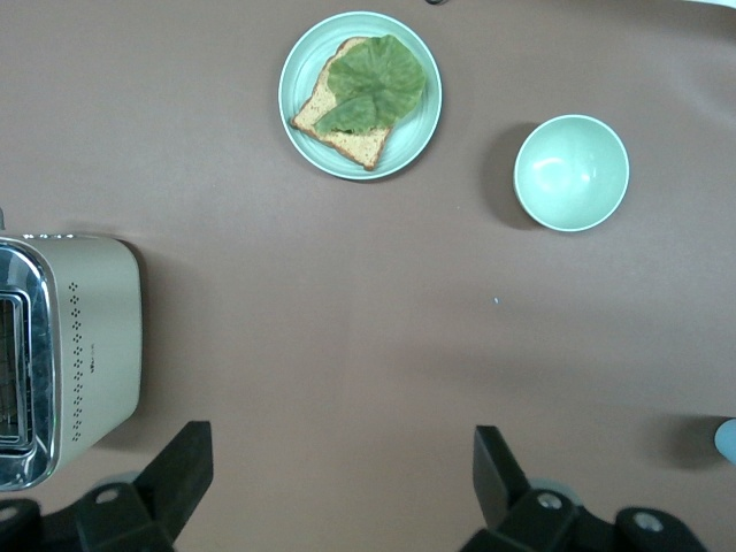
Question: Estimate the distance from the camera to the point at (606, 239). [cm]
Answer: 58.0

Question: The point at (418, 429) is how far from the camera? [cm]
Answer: 60.8

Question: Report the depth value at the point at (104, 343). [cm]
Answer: 50.1

